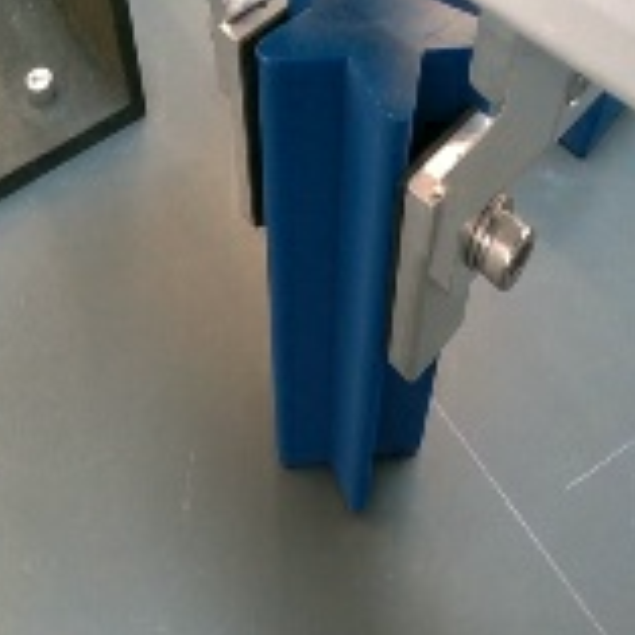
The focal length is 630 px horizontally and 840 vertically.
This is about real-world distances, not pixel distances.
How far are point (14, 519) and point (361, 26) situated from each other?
137 millimetres

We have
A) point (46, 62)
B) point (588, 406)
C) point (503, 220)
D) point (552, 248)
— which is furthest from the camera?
point (46, 62)

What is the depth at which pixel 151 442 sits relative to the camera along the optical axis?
18.8 centimetres

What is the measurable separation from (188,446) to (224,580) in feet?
0.110

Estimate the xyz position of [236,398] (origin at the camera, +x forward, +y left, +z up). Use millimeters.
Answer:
(196, 25, -19)

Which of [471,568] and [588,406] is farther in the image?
[588,406]

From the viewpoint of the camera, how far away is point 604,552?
177 mm

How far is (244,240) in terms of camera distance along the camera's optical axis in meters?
0.225

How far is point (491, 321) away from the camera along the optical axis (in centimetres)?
21.3

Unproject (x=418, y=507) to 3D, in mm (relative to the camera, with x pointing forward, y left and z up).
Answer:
(181, -29, -42)

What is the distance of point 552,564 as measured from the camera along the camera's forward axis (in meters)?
0.174

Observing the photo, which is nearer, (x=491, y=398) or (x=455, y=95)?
(x=455, y=95)

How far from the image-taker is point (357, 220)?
0.129 meters

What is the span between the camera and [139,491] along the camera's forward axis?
7.09 inches

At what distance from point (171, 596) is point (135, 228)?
0.102 m

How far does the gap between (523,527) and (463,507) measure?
1.8 centimetres

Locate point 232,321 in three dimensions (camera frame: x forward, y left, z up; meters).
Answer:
(0.209, 0.028, -0.001)

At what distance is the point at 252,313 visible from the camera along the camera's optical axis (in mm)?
211

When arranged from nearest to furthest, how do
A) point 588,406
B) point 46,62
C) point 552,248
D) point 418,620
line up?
point 418,620 → point 588,406 → point 552,248 → point 46,62

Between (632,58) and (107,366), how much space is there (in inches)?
6.63

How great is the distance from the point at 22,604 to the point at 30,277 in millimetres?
86

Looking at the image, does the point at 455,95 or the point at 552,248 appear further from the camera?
the point at 552,248

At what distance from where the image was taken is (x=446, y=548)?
176 millimetres
